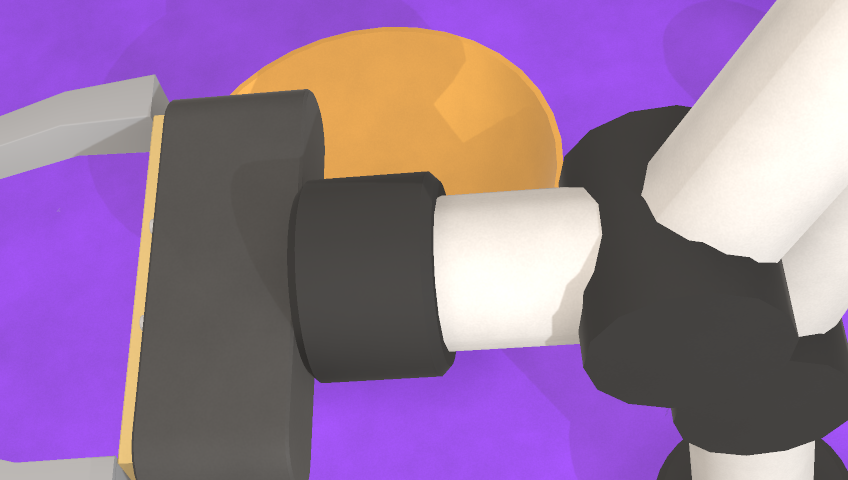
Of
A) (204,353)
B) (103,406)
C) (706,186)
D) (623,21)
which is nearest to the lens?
(706,186)

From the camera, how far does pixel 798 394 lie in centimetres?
59.0

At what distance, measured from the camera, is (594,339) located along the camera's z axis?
508 mm

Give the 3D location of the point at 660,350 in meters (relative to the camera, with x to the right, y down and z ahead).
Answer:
(0.069, 0.032, 0.515)

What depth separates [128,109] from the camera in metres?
0.58

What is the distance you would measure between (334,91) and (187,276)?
366 millimetres

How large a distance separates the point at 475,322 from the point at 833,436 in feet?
0.99

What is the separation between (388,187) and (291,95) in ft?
0.20

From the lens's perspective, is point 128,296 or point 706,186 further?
point 128,296

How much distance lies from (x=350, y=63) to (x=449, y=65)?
51 millimetres

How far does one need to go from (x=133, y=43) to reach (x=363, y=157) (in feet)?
0.54

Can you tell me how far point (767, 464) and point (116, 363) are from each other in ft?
1.13

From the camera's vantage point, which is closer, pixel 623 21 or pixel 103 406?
pixel 103 406

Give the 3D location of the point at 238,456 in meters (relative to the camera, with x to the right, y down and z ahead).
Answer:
(-0.054, 0.063, 0.513)

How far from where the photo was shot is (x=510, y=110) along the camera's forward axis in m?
0.86

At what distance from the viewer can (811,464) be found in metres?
0.68

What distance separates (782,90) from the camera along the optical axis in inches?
18.54

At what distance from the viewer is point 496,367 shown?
0.82 metres

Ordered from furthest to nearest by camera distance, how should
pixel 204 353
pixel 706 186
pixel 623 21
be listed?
pixel 623 21, pixel 204 353, pixel 706 186

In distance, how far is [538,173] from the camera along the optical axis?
0.84 metres

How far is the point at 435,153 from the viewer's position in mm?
892

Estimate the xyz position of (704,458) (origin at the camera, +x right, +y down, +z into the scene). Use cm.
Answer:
(10.6, 8.2, 66.7)
